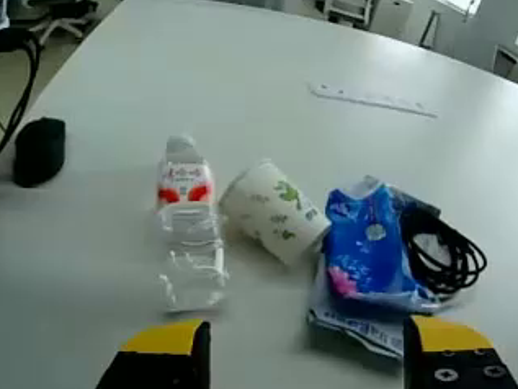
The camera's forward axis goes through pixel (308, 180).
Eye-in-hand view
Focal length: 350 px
In the camera's frame, with x right, y down, z forward, what is the (x, y, z) position of the blue packet in millimetres?
(55, 70, 313)
Compute the position of the tipped paper cup relative to the camera in millimetres. Axis convention: x right, y down, z forward.
(-25, 32, 271)
